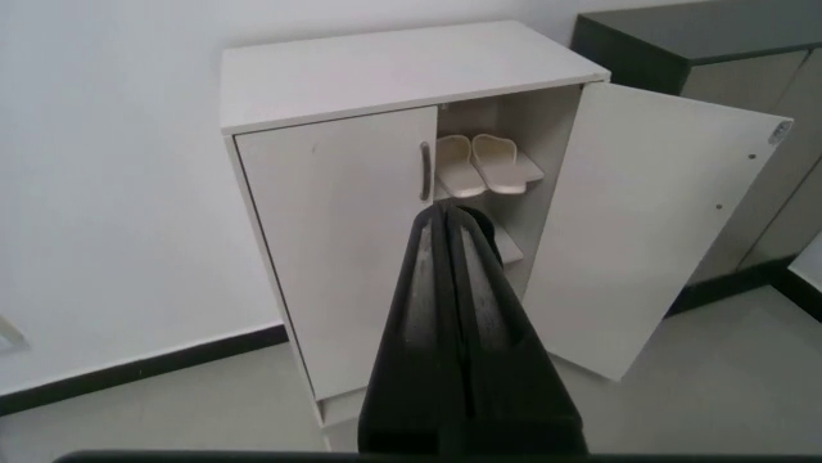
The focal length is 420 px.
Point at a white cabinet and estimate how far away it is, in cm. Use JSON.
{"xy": [384, 71], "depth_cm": 55.9}
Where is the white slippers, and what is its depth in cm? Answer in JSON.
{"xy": [488, 163], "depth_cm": 75.1}
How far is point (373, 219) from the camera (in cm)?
59.7
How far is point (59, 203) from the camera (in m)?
0.719
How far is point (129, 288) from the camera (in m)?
0.874
